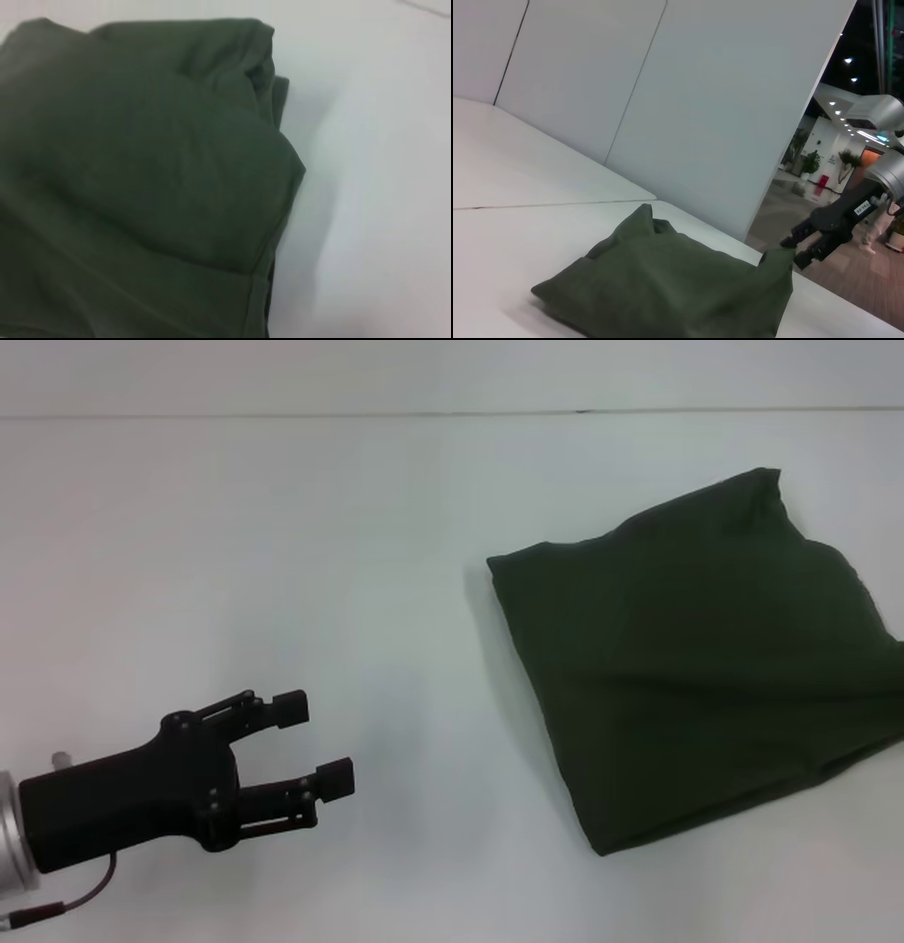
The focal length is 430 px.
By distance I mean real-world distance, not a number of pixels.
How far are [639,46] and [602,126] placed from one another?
8.33 inches

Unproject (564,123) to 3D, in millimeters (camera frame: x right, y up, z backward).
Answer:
(-283, 125, -1114)

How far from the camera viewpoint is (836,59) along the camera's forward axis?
6095mm

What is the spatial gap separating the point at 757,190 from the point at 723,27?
1.185 ft

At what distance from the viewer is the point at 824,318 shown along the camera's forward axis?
644mm

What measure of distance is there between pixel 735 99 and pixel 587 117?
1.268 feet

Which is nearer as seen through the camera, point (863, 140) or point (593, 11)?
point (593, 11)

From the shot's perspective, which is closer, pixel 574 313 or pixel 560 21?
pixel 574 313

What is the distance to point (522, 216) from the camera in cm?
56.5

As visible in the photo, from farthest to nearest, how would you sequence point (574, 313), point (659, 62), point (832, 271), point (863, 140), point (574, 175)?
point (863, 140) > point (832, 271) > point (659, 62) > point (574, 175) > point (574, 313)

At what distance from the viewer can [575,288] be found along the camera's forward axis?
376mm

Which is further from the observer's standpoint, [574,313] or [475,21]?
[475,21]

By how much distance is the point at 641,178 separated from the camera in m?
1.02

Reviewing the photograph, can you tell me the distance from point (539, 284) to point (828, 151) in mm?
6164

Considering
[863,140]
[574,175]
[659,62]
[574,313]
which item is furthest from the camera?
[863,140]

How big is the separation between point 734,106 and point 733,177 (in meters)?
0.15

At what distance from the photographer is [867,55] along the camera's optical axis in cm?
598.4

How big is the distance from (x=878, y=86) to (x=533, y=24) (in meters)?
5.99

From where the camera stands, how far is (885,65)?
19.129ft

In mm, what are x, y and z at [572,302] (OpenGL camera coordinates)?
(-87, -112, -372)

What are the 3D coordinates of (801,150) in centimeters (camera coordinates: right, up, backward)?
(183.7, 31.1, -621.7)

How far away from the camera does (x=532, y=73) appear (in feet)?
3.78

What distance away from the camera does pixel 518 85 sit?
1173mm
